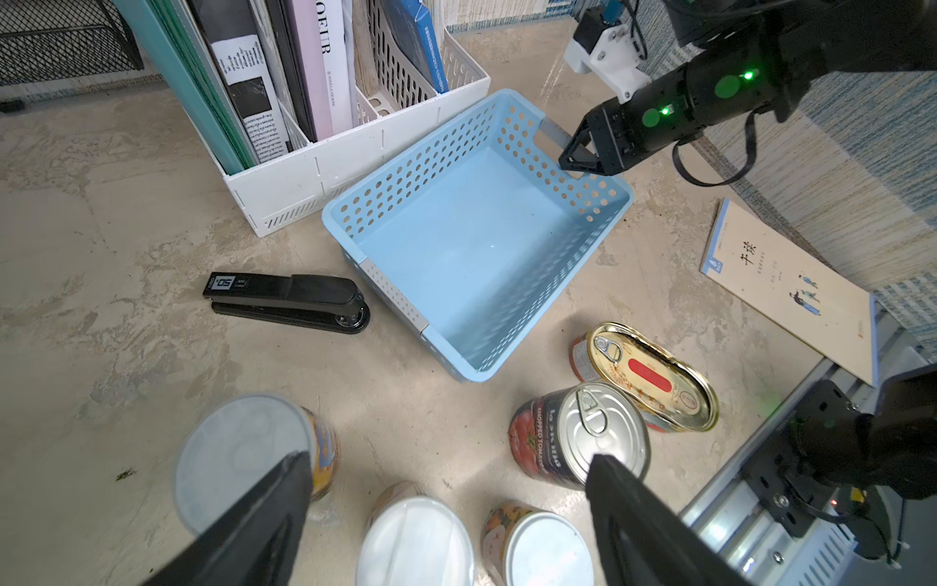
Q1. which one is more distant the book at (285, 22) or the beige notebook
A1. The beige notebook is the farther one.

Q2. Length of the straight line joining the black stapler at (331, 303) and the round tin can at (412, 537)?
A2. The distance is about 18.2 cm.

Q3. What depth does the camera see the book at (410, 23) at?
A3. Looks like 31.3 cm.

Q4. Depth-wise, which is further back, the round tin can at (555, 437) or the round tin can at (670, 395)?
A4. It would be the round tin can at (670, 395).

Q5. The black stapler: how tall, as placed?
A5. Its top is 6.1 cm up.

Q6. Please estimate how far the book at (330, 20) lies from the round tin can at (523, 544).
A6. Estimated: 42.8 cm.

